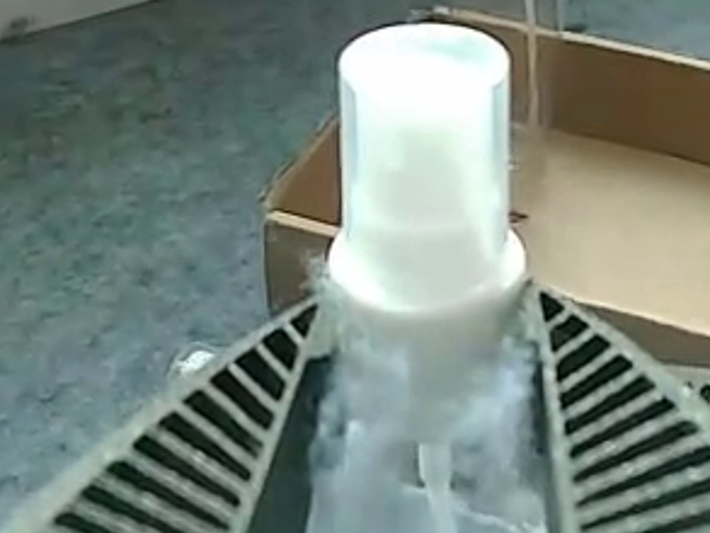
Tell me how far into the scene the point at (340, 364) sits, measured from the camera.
About 4.9 in.

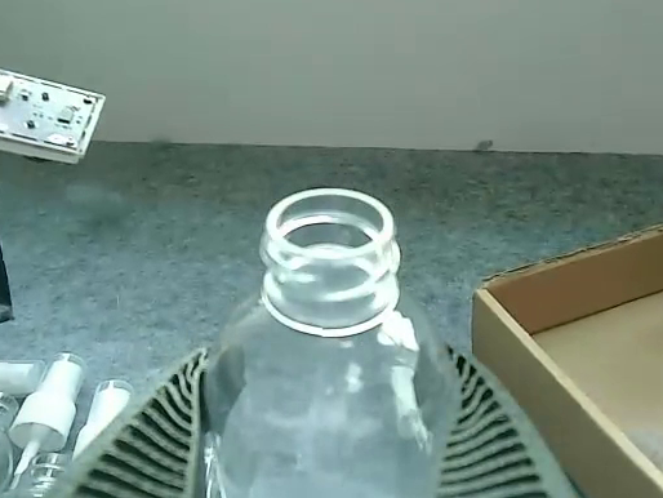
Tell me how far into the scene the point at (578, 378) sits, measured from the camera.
About 10.4 in.

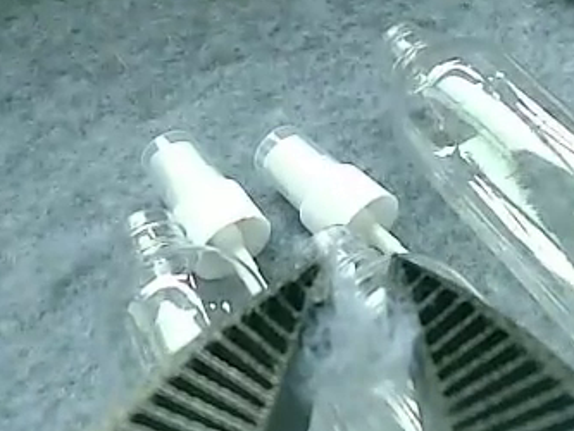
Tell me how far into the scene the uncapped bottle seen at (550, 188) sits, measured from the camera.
About 8.8 in.

